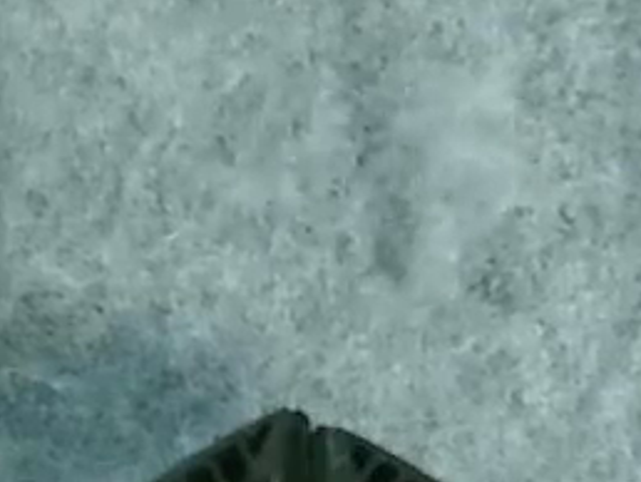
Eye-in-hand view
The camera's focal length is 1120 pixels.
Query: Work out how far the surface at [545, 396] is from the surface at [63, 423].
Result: 7.1 cm
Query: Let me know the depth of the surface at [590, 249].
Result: 15.4 cm
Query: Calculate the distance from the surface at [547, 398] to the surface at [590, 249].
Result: 2.2 cm
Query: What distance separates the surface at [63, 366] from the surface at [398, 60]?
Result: 6.7 cm
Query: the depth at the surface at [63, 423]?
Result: 16.8 cm
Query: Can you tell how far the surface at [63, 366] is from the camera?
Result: 16.8 cm
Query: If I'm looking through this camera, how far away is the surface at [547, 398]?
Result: 15.4 cm
